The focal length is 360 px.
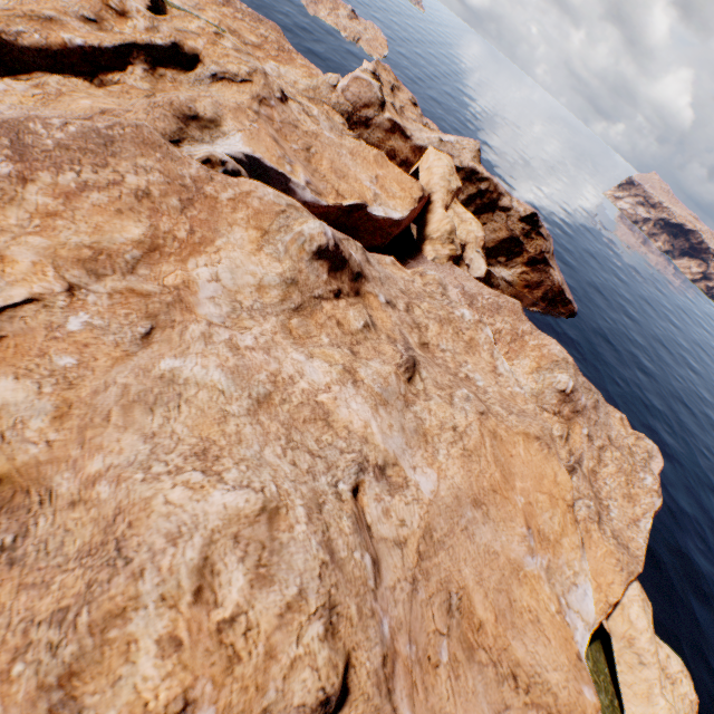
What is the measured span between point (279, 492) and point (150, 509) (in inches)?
146

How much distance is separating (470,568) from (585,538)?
62.0ft

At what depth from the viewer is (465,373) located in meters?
24.2

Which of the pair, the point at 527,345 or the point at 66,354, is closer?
the point at 66,354

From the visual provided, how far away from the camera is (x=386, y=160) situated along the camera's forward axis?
40906 mm

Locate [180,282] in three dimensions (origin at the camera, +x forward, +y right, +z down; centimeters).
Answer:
(1673, -829, -348)

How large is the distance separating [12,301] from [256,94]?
27834 mm

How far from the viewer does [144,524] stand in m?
9.69

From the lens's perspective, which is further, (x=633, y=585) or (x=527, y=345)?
(x=527, y=345)

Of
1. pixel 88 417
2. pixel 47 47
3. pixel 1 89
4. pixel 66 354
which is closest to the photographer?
pixel 88 417

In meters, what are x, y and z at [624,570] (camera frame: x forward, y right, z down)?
(27.20, 20.36, 16.28)

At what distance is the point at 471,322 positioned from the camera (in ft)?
91.5

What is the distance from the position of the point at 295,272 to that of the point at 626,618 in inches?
1357

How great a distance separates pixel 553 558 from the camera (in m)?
17.7

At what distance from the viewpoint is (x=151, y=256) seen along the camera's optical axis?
1677 cm

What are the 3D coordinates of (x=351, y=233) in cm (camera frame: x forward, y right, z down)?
(3522, -50, -1216)

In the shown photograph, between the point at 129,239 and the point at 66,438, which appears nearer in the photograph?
the point at 66,438

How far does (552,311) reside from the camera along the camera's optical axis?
205ft

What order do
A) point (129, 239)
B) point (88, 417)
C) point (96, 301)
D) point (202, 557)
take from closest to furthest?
1. point (202, 557)
2. point (88, 417)
3. point (96, 301)
4. point (129, 239)

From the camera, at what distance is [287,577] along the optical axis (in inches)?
409

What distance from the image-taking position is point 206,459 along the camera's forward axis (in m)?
11.9

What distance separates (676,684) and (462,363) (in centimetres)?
2888

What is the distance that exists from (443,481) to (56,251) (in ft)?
62.8
